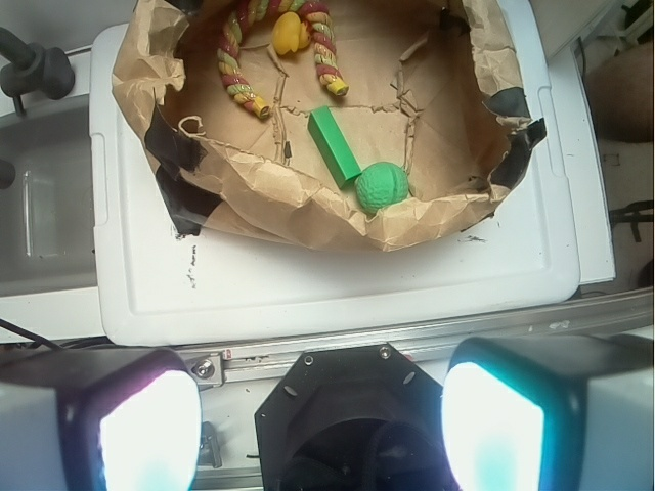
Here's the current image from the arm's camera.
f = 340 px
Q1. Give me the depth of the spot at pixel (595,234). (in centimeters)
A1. 28.7 centimeters or so.

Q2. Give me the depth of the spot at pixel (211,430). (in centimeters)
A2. 27.6 centimeters or so.

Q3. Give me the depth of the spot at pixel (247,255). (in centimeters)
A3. 28.7 centimeters or so.

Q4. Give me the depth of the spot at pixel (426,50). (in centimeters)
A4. 28.9 centimeters or so.

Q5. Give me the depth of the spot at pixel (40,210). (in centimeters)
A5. 30.6 centimeters or so.

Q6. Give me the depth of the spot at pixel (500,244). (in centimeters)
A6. 28.6 centimeters or so.

